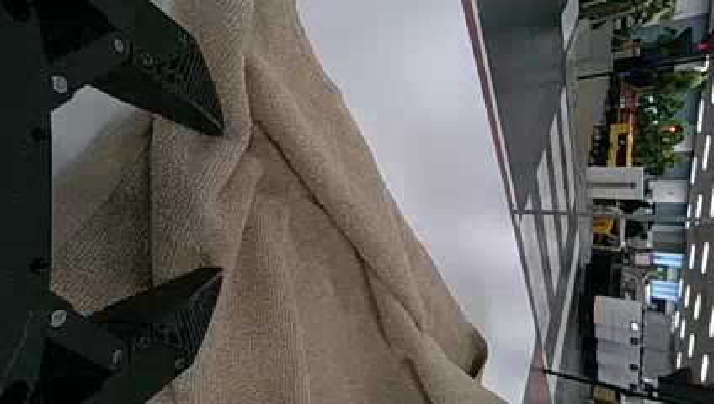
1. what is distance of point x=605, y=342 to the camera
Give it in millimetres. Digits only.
6874
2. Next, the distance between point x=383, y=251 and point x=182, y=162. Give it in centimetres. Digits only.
16.5
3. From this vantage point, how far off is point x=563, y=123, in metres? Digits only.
5.429
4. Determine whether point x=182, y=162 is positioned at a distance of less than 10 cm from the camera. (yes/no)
No.
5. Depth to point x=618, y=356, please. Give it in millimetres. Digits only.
6767
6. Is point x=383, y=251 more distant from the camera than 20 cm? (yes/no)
Yes.
